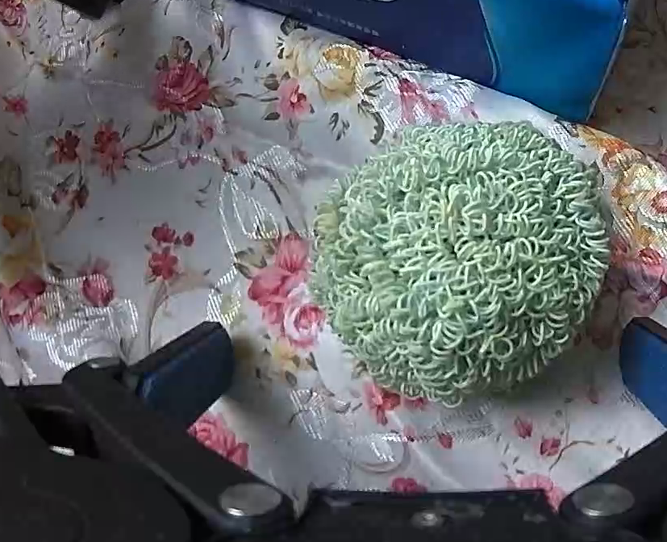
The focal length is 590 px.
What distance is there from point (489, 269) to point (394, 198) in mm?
23

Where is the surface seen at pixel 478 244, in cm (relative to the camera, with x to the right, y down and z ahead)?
(2.6, -0.5, 10.7)

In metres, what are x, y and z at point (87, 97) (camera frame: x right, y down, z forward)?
(-0.085, -0.055, 0.186)

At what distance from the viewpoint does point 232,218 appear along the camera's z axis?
0.539 feet

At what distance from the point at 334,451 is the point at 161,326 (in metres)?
0.056

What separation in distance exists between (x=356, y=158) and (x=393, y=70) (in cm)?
2.9

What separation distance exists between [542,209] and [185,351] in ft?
0.243

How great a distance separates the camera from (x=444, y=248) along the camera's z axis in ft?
0.354

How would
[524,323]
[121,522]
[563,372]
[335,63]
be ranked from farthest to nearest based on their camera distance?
1. [335,63]
2. [563,372]
3. [524,323]
4. [121,522]

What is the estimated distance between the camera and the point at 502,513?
0.058 metres

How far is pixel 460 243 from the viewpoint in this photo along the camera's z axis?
0.354 ft

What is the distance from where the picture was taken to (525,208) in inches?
4.25

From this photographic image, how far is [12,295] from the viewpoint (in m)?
0.165

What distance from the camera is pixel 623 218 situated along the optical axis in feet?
0.449

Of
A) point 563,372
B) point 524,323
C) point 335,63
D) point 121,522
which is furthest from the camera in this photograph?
point 335,63

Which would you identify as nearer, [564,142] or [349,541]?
[349,541]

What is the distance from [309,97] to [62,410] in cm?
11.9

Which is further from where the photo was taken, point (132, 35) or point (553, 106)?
point (132, 35)

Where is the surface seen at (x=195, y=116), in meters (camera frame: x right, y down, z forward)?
(-0.043, -0.045, 0.176)

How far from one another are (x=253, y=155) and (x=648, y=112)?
116mm

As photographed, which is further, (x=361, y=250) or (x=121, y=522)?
(x=361, y=250)

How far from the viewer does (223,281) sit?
0.523 ft

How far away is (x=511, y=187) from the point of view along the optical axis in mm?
110
